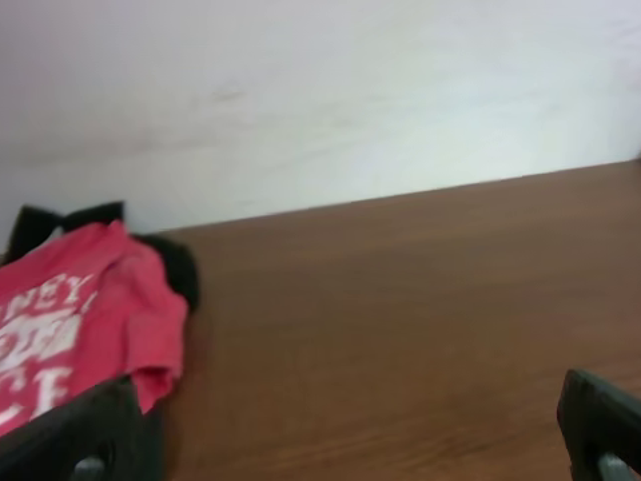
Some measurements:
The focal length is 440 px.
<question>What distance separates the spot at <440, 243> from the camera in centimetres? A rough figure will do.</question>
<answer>50</answer>
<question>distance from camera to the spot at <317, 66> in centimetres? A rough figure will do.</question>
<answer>55</answer>
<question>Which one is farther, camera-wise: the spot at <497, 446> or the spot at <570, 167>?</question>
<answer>spot at <570, 167></answer>
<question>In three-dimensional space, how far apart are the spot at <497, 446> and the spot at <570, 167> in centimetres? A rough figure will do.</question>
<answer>54</answer>
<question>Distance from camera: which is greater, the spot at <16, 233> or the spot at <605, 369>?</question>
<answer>spot at <16, 233></answer>
